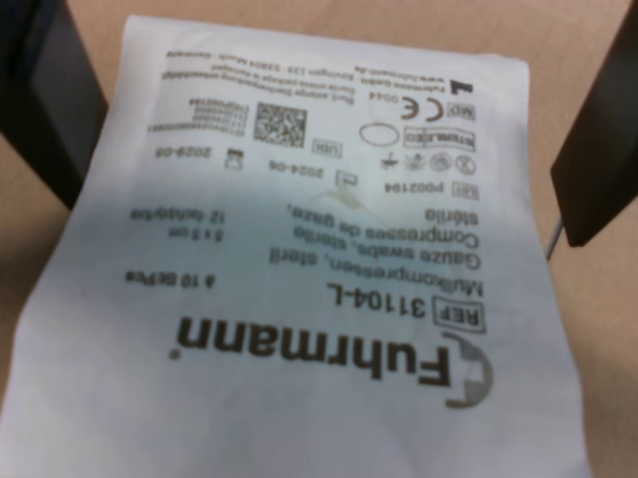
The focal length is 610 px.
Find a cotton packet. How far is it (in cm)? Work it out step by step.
Location: (299, 268)
Opposite edges: (57, 246), (541, 246)
Size in pixels = 541 - 57 = 484 px
Physical size: about 6.9 cm
Depth = focal length * physical size / size in pixels = 610 * 6.9 / 484 = 8.7 cm
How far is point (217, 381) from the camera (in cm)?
7.4
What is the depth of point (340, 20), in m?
0.160
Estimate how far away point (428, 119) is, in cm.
10.2
